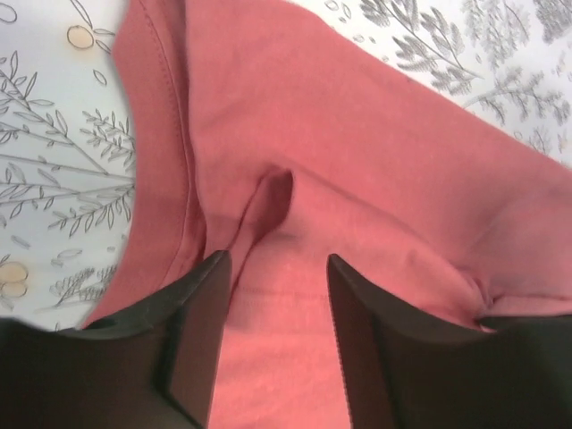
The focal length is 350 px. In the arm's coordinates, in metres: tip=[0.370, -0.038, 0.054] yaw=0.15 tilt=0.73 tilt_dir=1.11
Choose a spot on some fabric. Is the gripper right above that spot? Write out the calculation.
Fabric: pixel (289, 151)
Where the gripper would land: (252, 241)
Gap right in the image ~ 0.022 m
Gap up in the image ~ 0.041 m
Image right, in the arm's axes = (cos(yaw), sin(yaw)) = (cos(0.15), sin(0.15)) = (0.989, 0.149)
Image up, in the arm's axes = (-sin(yaw), cos(yaw)) = (-0.149, 0.989)
Move = gap right * image right + gap up * image up = 0.022 * (0.989, 0.149) + 0.041 * (-0.149, 0.989) = (0.016, 0.044) m
Target = tip + move = (0.370, -0.038) + (0.016, 0.044) = (0.386, 0.006) m
Length of the move = sqrt(0.016**2 + 0.044**2) = 0.047 m
Lined up (within 0.02 m)? 0.047 >= 0.02, so no
